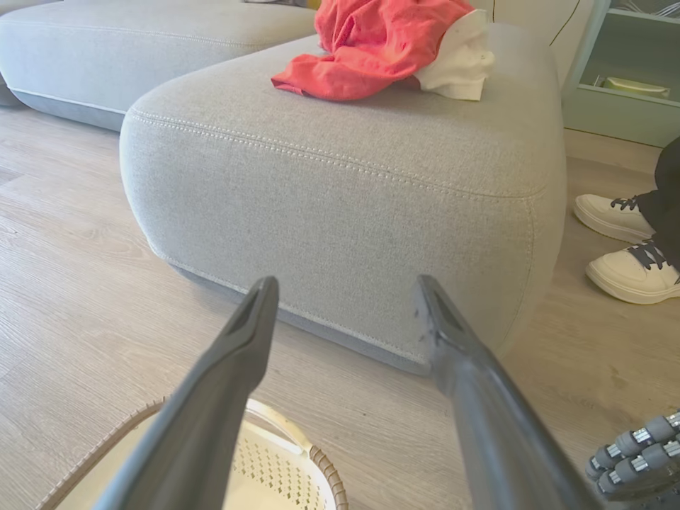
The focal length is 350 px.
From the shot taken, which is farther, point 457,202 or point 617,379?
point 617,379

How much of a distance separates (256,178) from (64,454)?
16.95 inches

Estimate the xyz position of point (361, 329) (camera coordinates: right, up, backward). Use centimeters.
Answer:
(2.7, -9.2, -43.3)

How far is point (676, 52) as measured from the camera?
112.9 cm

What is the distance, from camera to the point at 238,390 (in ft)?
0.257

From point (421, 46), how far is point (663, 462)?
453mm

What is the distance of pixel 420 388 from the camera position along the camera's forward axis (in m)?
0.516

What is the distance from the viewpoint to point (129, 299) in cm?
64.0

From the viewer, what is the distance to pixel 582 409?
497 mm

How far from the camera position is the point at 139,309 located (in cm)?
62.6

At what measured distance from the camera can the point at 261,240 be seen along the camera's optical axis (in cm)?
41.6

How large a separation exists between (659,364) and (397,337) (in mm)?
506

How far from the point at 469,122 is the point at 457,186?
9.2cm

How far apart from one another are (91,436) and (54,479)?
0.056 meters

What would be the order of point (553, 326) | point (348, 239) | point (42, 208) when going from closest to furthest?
point (348, 239) < point (553, 326) < point (42, 208)

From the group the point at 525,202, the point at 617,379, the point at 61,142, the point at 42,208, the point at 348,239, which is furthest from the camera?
the point at 61,142

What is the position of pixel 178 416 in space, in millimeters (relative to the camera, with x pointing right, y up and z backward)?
(-29, -29, -64)

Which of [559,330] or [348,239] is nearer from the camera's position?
[348,239]

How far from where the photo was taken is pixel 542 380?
53.4cm

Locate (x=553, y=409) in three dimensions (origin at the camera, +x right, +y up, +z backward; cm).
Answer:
(31.4, -22.9, -49.7)

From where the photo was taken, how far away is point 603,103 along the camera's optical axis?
1.256 meters

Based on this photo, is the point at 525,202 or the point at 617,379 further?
the point at 617,379

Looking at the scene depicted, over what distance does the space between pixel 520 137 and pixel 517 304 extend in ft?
0.562
